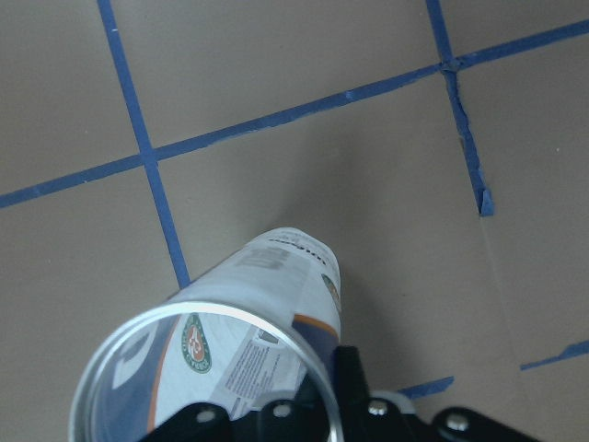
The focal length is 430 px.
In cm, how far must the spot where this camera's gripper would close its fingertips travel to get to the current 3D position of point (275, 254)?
7.6

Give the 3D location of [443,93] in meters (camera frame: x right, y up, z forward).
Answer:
(0.111, 0.097, 0.326)

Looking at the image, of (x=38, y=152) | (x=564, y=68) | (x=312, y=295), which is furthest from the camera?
(x=38, y=152)

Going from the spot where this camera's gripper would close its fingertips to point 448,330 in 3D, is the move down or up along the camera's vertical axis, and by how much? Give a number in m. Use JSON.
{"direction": "down", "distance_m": 0.028}

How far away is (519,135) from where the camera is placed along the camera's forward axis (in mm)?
325

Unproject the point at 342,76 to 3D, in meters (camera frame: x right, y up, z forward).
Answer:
(0.034, 0.111, 0.329)

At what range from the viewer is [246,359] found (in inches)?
8.32

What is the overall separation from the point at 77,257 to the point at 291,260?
0.219 meters

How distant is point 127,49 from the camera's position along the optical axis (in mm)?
336

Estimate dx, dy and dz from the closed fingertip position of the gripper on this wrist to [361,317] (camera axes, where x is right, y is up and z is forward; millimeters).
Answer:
(38, -19, 179)

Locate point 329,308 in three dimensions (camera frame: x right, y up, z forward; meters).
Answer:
(0.014, -0.040, 0.192)

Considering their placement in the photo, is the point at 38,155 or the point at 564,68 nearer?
the point at 564,68

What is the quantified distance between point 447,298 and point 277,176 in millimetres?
165

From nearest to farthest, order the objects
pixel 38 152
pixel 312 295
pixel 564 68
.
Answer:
pixel 312 295 → pixel 564 68 → pixel 38 152

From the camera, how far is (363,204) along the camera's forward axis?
334mm

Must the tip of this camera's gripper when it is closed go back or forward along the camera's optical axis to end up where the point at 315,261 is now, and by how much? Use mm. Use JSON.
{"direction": "forward", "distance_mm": 85}

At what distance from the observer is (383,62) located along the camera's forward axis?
1.074ft

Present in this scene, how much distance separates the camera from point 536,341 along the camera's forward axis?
1.093 ft

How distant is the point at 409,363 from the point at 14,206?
1.134 ft

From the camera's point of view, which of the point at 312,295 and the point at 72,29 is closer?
the point at 312,295

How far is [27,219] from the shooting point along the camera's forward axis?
13.71 inches

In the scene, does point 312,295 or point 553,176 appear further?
point 553,176

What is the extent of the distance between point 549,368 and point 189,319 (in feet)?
0.945

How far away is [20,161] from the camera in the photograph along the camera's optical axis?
34.6 centimetres

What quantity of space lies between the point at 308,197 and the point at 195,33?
15.6cm

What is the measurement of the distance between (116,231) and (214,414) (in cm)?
27.1

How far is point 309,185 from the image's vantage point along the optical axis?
1.101ft
